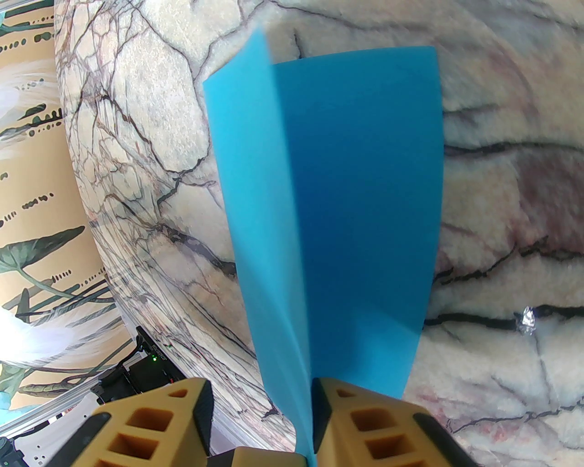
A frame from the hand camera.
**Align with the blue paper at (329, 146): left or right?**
Right

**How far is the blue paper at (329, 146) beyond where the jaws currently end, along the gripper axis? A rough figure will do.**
3 cm

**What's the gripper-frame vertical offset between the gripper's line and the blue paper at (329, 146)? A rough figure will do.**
7 cm up

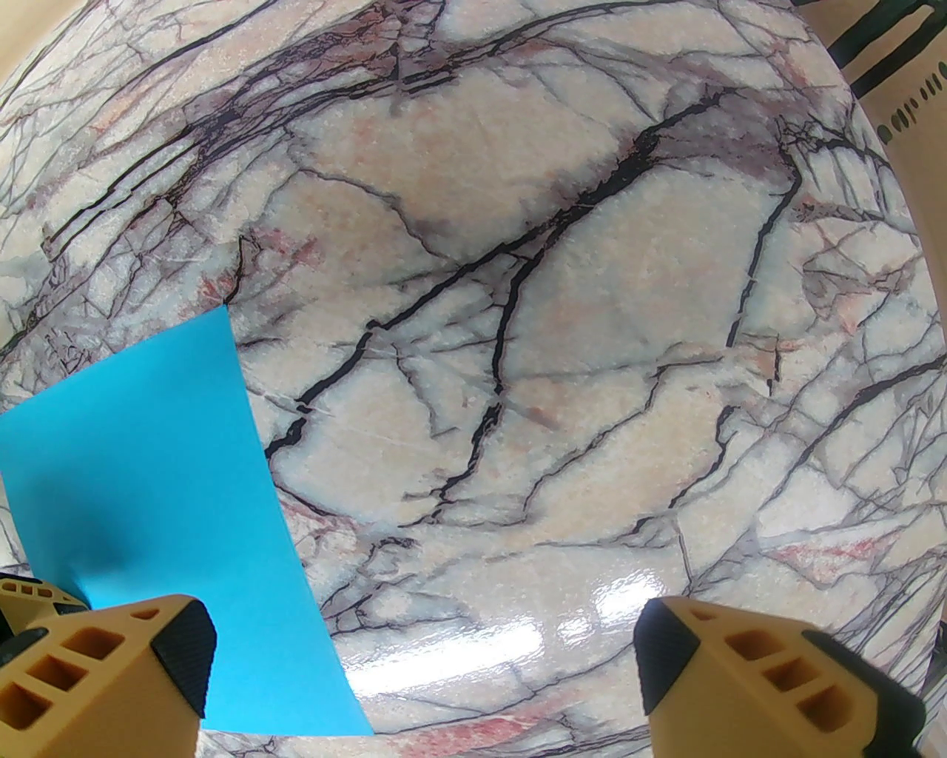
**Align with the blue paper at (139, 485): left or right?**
Left

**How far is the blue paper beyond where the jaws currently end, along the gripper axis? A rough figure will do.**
9 cm

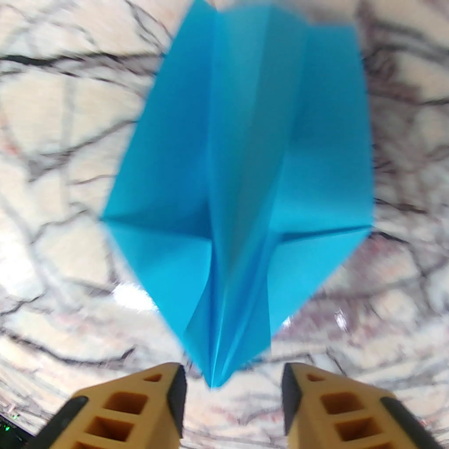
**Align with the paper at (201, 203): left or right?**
Left

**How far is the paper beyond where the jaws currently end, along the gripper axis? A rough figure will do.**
4 cm

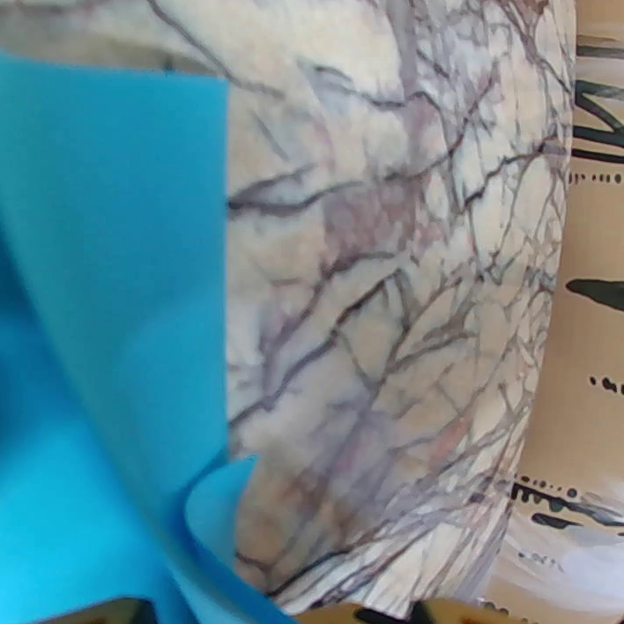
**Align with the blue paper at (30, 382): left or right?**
Left

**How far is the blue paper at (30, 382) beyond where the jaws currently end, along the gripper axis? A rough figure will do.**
3 cm

